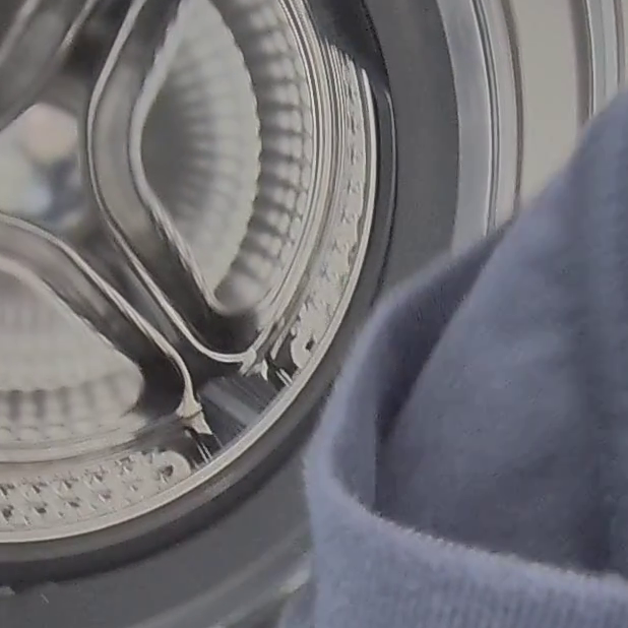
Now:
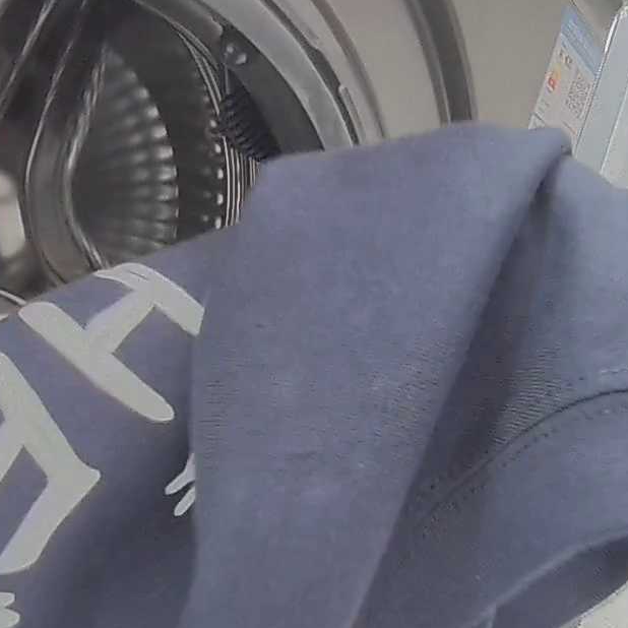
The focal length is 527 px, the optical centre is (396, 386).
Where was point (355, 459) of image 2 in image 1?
moved
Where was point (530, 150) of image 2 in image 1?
moved
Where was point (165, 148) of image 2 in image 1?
[248, 100]
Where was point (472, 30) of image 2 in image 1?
out of view
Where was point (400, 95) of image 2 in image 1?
out of view
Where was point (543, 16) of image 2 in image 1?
out of view
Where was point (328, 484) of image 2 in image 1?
moved
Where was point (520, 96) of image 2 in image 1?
out of view
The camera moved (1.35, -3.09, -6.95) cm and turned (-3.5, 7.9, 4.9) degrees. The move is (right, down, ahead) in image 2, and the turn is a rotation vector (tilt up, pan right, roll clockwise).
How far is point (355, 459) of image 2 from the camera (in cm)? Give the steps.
Same point in image 1: it moved, so can't triangulate
Depth: about 8.2 cm
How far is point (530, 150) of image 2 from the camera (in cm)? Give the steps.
Same point in image 1: it moved, so can't triangulate
Depth: about 9.6 cm
